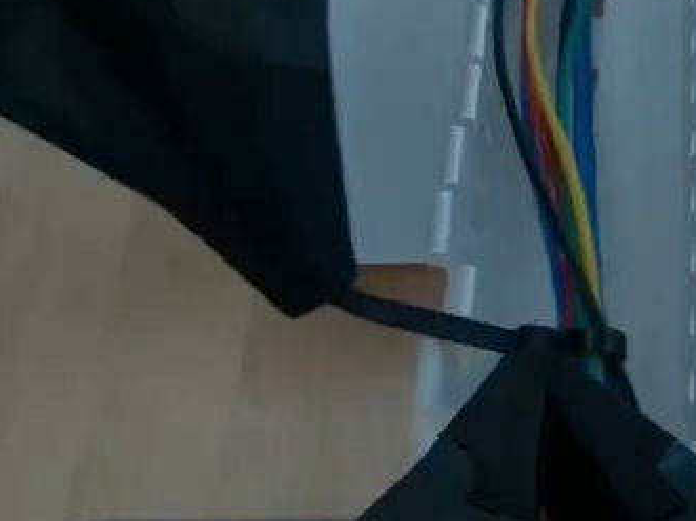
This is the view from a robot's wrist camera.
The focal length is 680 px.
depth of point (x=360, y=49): 202 mm.
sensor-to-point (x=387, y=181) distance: 185 mm.
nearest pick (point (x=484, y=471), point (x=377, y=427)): Point (x=484, y=471).
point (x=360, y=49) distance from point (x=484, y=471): 159 mm.
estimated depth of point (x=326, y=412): 176 mm.
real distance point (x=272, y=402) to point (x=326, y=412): 15 mm.
